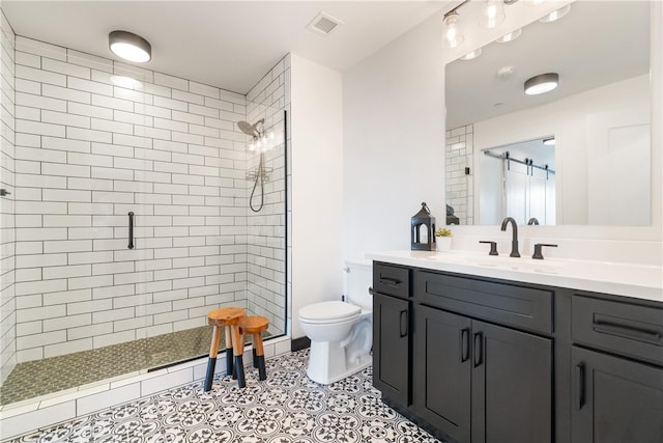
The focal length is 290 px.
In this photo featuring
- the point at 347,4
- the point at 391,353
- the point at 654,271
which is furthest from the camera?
the point at 347,4

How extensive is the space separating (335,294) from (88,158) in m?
2.31

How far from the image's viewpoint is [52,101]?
7.30ft

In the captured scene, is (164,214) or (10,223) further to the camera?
(164,214)

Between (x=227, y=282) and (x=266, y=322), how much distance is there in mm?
1131

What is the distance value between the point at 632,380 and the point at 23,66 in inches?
146

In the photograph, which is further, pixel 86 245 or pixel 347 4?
pixel 86 245

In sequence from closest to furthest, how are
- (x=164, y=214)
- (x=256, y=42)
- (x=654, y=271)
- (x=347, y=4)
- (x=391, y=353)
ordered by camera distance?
(x=654, y=271) < (x=391, y=353) < (x=347, y=4) < (x=256, y=42) < (x=164, y=214)

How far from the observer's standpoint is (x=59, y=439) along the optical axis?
56.1 inches

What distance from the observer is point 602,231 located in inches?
51.8

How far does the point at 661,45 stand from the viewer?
119 cm

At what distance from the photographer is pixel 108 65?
2375 mm

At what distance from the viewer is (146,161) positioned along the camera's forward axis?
8.58 ft

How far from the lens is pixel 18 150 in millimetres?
2064

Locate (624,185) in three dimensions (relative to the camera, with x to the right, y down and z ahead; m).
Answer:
(1.28, -0.16, 1.28)

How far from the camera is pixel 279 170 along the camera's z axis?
2.58 metres

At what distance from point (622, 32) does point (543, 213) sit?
84 centimetres

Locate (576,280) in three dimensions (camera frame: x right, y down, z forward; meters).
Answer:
(0.78, 0.19, 0.93)

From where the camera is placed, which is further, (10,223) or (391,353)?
(10,223)

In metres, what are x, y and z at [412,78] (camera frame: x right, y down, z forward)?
(0.59, -1.04, 2.12)

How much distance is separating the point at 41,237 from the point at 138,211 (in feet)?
2.09

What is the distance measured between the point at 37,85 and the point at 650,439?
373 centimetres

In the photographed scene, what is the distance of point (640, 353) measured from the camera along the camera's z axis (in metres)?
0.82
